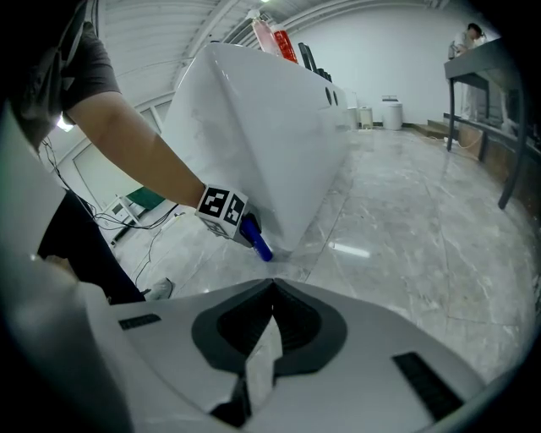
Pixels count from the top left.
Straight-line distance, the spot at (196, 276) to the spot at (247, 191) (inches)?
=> 17.0 in
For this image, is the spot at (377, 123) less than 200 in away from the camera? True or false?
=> True
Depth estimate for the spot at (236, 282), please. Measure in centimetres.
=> 39.8 cm
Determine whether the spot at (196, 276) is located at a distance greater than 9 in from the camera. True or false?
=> True
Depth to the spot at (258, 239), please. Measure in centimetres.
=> 36.9 cm
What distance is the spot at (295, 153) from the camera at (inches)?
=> 13.9 in
